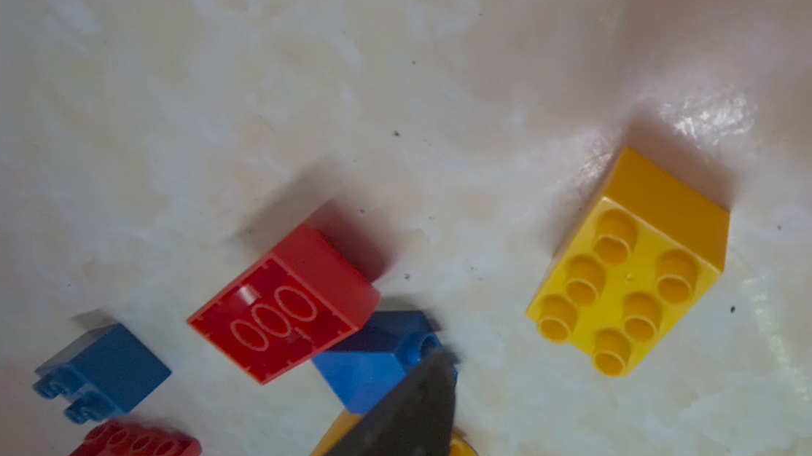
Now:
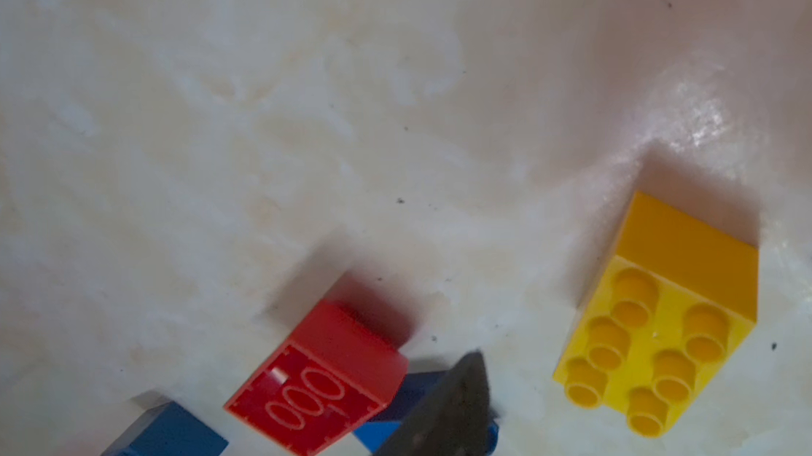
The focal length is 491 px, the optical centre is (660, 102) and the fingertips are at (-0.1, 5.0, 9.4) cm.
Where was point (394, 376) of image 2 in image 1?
[366, 307]
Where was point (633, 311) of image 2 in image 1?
[613, 248]
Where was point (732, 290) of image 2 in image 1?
[705, 243]
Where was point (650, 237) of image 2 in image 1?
[635, 185]
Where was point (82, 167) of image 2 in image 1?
[71, 66]
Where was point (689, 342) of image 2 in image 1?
[660, 283]
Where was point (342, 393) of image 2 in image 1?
[314, 314]
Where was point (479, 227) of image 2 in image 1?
[470, 168]
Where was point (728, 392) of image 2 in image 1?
[684, 350]
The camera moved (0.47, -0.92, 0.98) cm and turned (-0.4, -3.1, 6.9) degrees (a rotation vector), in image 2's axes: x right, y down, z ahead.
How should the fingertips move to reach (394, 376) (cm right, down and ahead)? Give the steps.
Match in image 1: (366, 307)
Lens distortion: small
Without the rotation = (366, 307) rotated by (0.4, 3.1, -6.9) degrees = (427, 328)
Parallax in y = 328 - 376 = -48 px
Pixels from centre = 328 - 102 = 226 px
Depth = (focal length * move down - pixels from centre * move ahead) / parallax = (491 * (-0.92) - 226 * 0.98) / (-48) = (-451.72 - 221.48) / (-48) = -673.2 / (-48) = 14.0 cm
Right of the camera ≈ -7.6 cm
Down from the camera ≈ 7.4 cm
From the fingertips = (right, down, depth) - fingertips = (-7.6, 7.4, 14.0) - (-0.1, 5.0, 9.4) = (-7.5, 2.4, 4.6) cm
Between the fingers? no
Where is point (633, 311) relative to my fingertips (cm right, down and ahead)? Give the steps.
Match in image 1: (613, 248)
Lens distortion: small
Without the rotation = (613, 248) rotated by (0.4, 3.1, -6.9) degrees = (657, 247)
Parallax in y = 247 - 311 = -64 px
Pixels from centre = 247 - 102 = 145 px
Depth = (focal length * move down - pixels from centre * move ahead) / parallax = (491 * (-0.92) - 145 * 0.98) / (-64) = (-451.72 - 142.1) / (-64) = -593.82 / (-64) = 9.3 cm
Right of the camera ≈ -0.5 cm
Down from the camera ≈ 3.7 cm
From the fingertips = (right, down, depth) - fingertips = (-0.5, 3.7, 9.3) - (-0.1, 5.0, 9.4) = (-0.4, -1.3, -0.1) cm
Between the fingers? maybe
